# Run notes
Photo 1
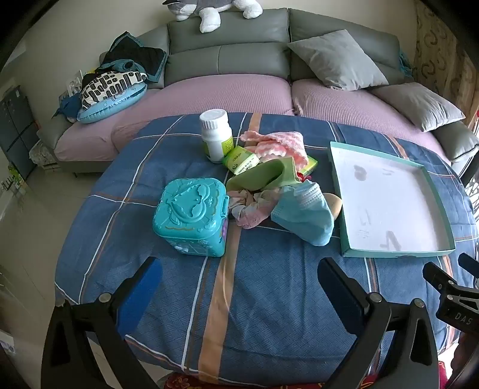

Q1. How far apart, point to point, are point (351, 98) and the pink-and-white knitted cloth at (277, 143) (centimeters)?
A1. 56.7 centimeters.

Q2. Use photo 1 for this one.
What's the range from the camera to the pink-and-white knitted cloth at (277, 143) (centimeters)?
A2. 30.2 centimeters.

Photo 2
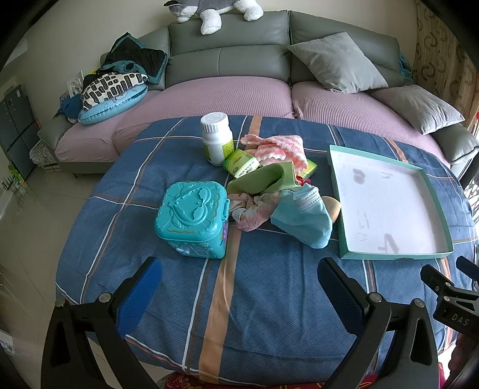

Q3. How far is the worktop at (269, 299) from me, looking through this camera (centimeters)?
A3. 20.3 centimeters.

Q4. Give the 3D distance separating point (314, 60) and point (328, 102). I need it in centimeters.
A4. 31.6 centimeters.

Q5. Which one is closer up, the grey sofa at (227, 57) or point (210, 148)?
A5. Point (210, 148).

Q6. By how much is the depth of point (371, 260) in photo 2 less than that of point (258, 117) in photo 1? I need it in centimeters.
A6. 23.7 centimeters.

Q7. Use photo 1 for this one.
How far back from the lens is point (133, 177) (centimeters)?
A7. 34.6 centimeters.

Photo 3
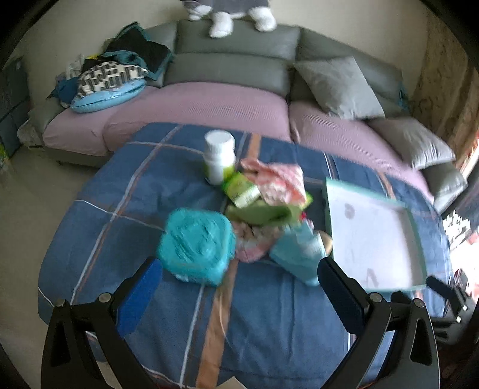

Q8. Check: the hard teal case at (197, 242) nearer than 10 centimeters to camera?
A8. No.

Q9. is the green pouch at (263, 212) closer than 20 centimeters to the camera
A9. No.

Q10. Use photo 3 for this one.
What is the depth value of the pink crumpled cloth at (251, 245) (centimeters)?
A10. 25.1 centimeters.

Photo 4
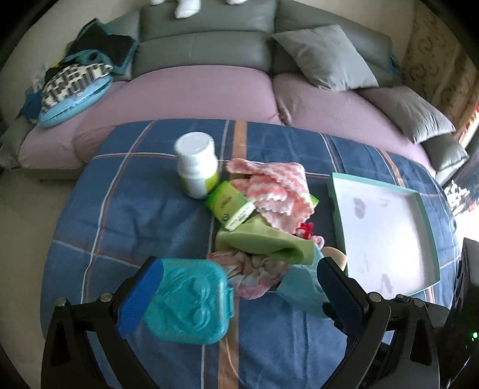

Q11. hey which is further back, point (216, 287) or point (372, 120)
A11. Point (372, 120).

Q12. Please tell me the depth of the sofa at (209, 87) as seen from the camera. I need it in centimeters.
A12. 52.6 centimeters.

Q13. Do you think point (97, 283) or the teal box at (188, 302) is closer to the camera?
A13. The teal box at (188, 302).

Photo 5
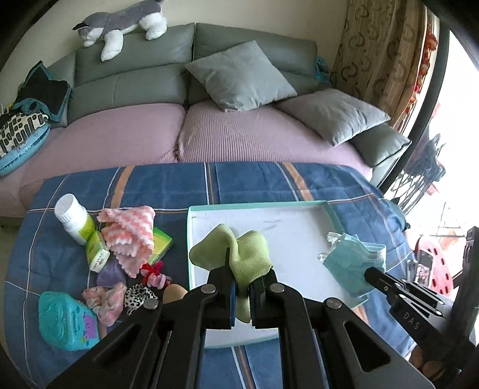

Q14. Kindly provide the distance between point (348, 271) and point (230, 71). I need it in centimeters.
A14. 82.7 centimeters.

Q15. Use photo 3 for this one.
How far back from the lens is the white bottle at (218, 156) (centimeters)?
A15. 30.7 centimeters.

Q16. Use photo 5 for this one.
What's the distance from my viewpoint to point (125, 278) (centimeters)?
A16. 23.7 centimeters.

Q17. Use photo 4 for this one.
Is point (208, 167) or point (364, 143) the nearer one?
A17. Point (208, 167).

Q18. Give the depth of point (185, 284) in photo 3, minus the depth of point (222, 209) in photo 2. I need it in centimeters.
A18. 3.3 centimeters.

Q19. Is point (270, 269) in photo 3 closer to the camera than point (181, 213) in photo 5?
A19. Yes.

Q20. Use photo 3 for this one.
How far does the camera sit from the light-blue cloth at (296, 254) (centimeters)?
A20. 21.0 centimeters.

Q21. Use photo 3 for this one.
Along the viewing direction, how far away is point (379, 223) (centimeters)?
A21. 33.2 centimeters.

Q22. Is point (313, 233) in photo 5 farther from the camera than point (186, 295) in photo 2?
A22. Yes.

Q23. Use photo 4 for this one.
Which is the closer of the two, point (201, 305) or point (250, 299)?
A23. Point (201, 305).

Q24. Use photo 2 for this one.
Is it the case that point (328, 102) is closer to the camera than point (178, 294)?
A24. No.

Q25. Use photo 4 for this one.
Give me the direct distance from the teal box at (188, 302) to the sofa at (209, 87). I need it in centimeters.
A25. 62.4 centimeters.

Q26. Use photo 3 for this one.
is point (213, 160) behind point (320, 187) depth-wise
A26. No.

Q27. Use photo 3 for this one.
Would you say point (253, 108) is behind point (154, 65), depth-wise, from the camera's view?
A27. No.

